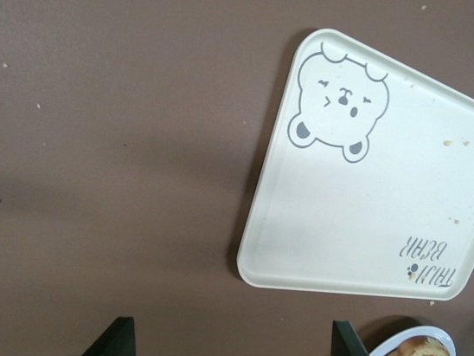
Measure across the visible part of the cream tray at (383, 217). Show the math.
Physical size ≈ 27.2 cm
Edges: (324, 292), (424, 75)
Size in the image = √((424 − 324)² + (292 − 75)²) = 239 px
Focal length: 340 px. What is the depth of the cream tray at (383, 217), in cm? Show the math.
Depth = focal length × physical size ÷ size in the image = 340 × 27.2 ÷ 239 = 38.7 cm
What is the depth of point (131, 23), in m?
0.261
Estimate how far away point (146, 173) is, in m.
0.299
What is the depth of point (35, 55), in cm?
24.6
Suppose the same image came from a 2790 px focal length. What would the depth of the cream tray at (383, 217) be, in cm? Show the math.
Depth = focal length × physical size ÷ size in the image = 2790 × 27.2 ÷ 239 = 317.5 cm
